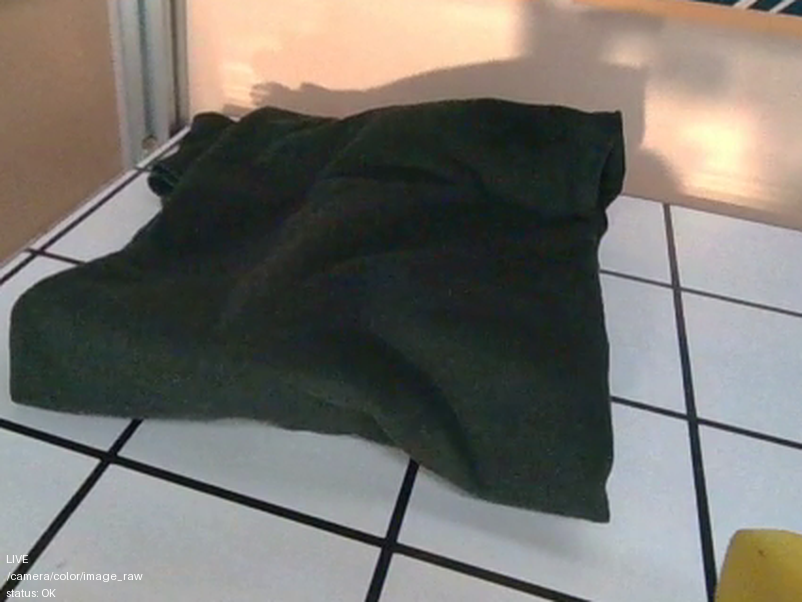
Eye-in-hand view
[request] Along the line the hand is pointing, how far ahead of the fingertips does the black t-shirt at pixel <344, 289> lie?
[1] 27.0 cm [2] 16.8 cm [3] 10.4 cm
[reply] [2] 16.8 cm
